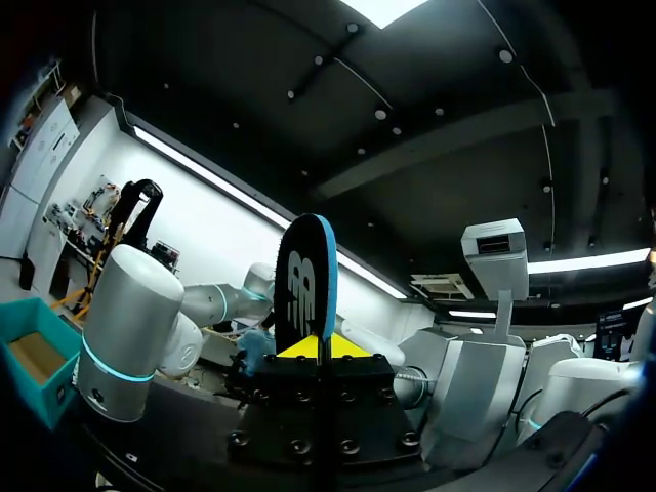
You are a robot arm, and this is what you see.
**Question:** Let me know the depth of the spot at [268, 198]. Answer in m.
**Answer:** 2.98

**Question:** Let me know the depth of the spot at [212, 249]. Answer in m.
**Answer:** 2.77

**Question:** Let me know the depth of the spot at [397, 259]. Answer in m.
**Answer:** 4.33

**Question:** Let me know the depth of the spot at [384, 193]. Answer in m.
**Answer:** 3.03

